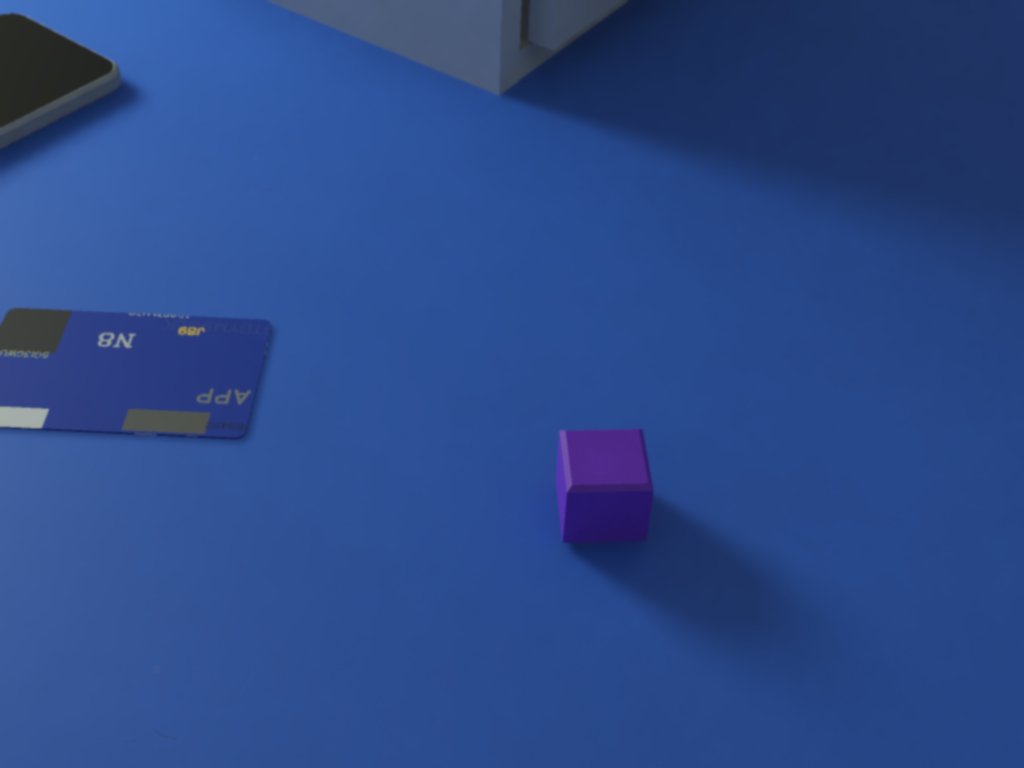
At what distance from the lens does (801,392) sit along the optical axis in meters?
0.45

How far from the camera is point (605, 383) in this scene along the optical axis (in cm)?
44.8

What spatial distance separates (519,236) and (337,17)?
159 millimetres

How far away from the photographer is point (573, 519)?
0.39m

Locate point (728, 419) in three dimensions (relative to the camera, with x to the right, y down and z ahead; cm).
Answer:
(6.6, 1.1, 43.8)

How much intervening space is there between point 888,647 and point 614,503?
8.1 cm

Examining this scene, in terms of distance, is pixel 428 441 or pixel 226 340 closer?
pixel 428 441

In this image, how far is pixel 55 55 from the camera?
565mm

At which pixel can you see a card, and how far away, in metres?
(129,372), 0.444 metres

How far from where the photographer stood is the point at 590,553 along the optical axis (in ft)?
1.30

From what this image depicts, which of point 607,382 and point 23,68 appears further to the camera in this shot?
point 23,68

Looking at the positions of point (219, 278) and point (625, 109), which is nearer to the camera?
point (219, 278)

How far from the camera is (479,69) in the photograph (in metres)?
0.57

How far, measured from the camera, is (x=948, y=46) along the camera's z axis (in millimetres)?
608

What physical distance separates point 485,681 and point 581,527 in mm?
53

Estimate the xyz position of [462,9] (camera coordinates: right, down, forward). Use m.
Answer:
(-0.019, -0.145, 0.555)

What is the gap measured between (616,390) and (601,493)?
0.222 feet

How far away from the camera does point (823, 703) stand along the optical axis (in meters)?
0.36
